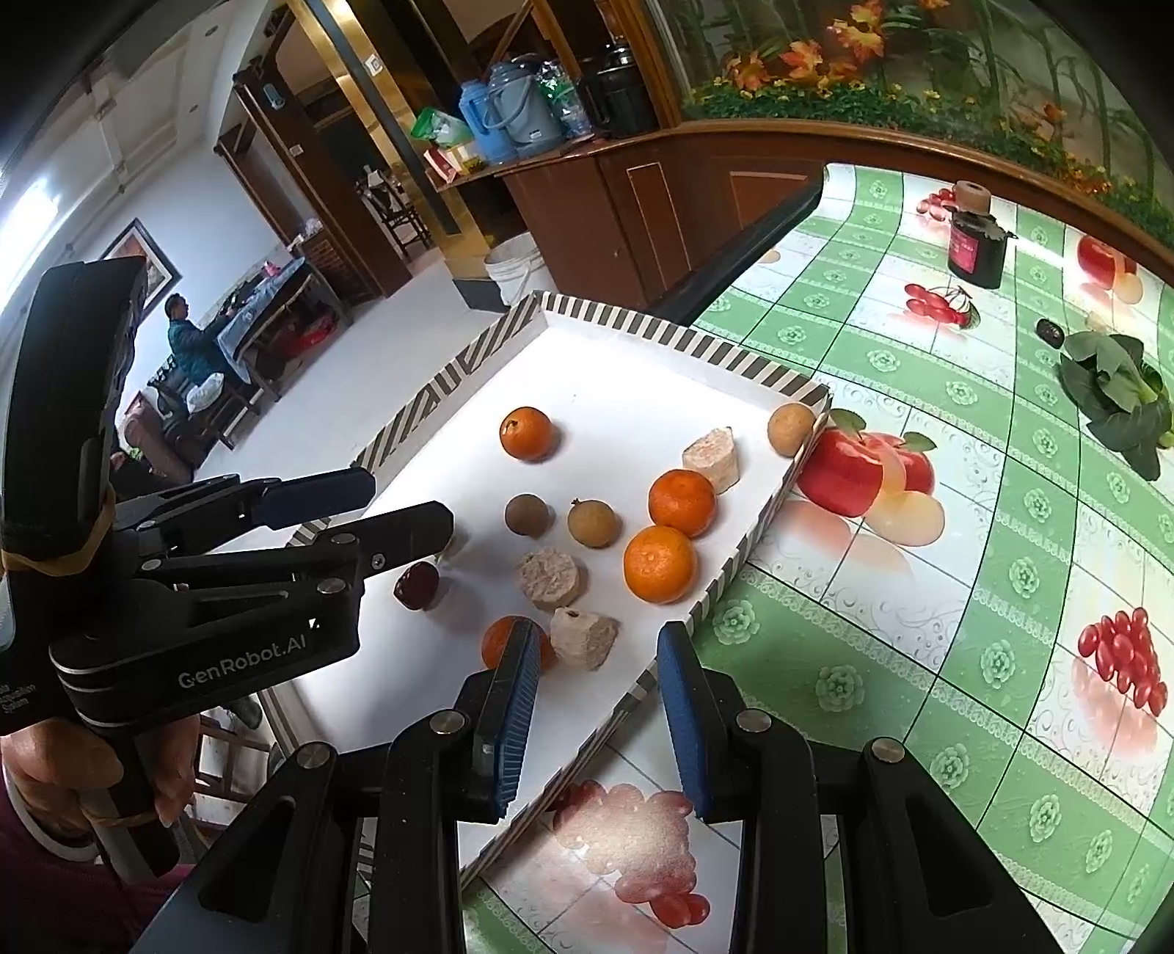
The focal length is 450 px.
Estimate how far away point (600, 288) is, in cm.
146.3
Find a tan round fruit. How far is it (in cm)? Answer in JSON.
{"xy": [593, 521], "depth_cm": 21.7}
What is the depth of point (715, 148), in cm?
88.4
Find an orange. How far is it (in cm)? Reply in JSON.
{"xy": [658, 558], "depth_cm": 18.8}
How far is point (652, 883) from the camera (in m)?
0.141
